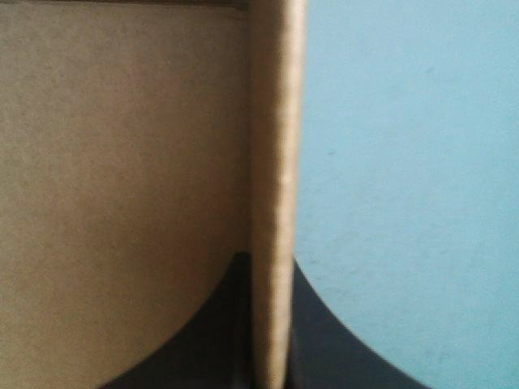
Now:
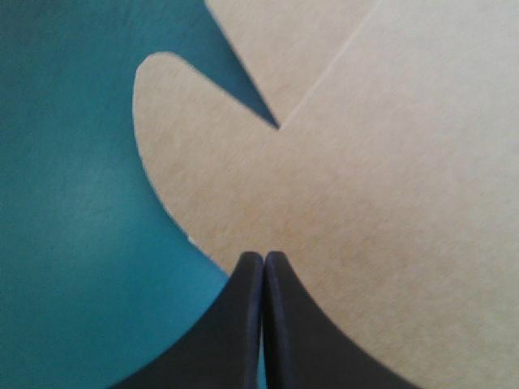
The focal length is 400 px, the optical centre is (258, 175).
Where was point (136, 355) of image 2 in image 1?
out of view
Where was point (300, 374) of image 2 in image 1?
on the gripper
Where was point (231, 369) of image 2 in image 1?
on the gripper
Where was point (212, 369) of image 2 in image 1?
on the gripper
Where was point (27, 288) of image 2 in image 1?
out of view
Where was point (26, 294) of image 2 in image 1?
out of view
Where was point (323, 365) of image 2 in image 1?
on the gripper
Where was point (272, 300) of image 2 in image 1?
on the gripper
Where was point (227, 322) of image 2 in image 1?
on the gripper
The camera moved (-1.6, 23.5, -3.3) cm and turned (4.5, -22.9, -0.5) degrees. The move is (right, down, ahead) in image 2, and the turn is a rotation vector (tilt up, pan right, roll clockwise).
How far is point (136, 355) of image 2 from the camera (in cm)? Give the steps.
Same point in image 1: out of view, so can't triangulate
Estimated depth ≈ 26.3 cm
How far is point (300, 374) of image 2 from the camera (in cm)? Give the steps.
Same point in image 1: it moves with the camera, so can't triangulate
Estimated depth ≈ 6.2 cm
